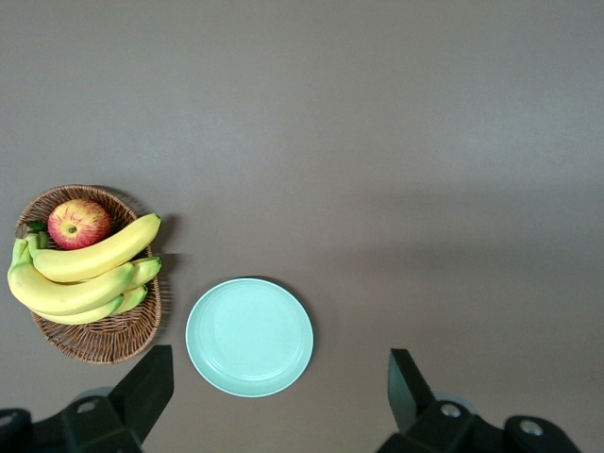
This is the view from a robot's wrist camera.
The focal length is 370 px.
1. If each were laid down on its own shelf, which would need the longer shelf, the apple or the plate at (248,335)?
the plate
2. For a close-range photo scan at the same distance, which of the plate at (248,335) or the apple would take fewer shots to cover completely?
the apple
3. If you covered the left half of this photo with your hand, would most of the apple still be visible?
no
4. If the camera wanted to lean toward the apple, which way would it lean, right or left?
left
